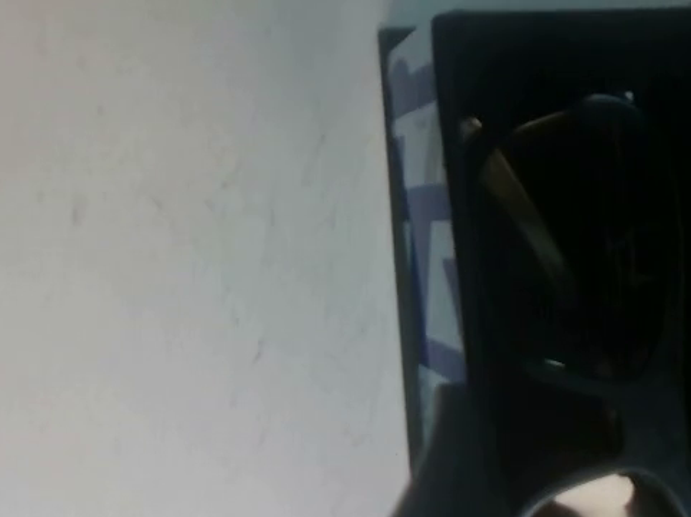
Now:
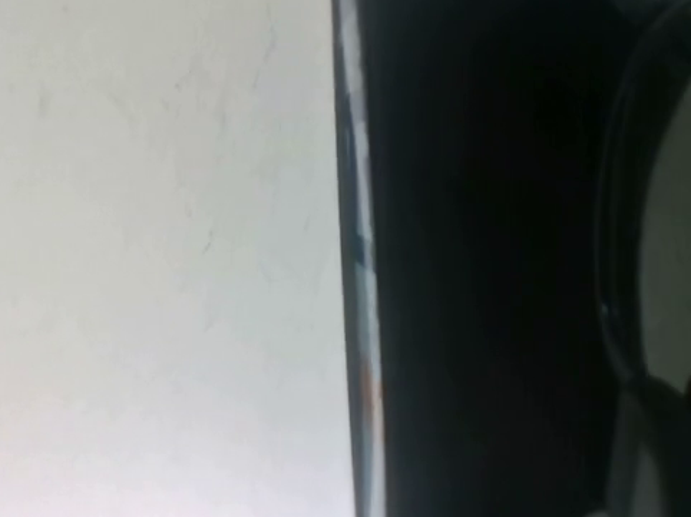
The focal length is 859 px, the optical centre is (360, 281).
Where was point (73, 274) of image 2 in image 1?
[113, 394]
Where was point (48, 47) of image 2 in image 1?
[83, 151]
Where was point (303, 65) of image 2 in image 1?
[354, 158]
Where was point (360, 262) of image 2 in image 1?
[419, 362]
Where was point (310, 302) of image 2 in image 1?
[367, 408]
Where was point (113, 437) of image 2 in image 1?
out of view
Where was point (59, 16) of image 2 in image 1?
[95, 118]
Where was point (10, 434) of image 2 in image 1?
out of view
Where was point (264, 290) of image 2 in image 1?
[318, 397]
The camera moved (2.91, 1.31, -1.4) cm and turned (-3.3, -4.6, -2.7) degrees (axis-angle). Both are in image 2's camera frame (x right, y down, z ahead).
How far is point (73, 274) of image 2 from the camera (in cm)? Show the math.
In image 1: (113, 394)
Lens distortion: small
Without the rotation = (113, 394) rotated by (3.3, 4.6, 2.7) degrees = (184, 332)
Parallax in x = 184 - 73 = 111 px
Pixels from centre = 184 - 360 = -176 px
Depth = (focal length * move right - pixels from centre * move ahead) / parallax = (859 * 2.91 - (-176) * (-1.4)) / 111 = (2499.69 - 246.4) / 111 = 2253.29 / 111 = 20.3 cm
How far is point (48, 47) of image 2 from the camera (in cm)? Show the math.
In image 1: (83, 151)
Lens distortion: small
Without the rotation = (83, 151) rotated by (3.3, 4.6, 2.7) degrees = (162, 92)
Parallax in x = 162 - 48 = 114 px
Pixels from centre = 162 - 360 = -198 px
Depth = (focal length * move right - pixels from centre * move ahead) / parallax = (859 * 2.91 - (-198) * (-1.4)) / 114 = (2499.69 - 277.2) / 114 = 2222.49 / 114 = 19.5 cm
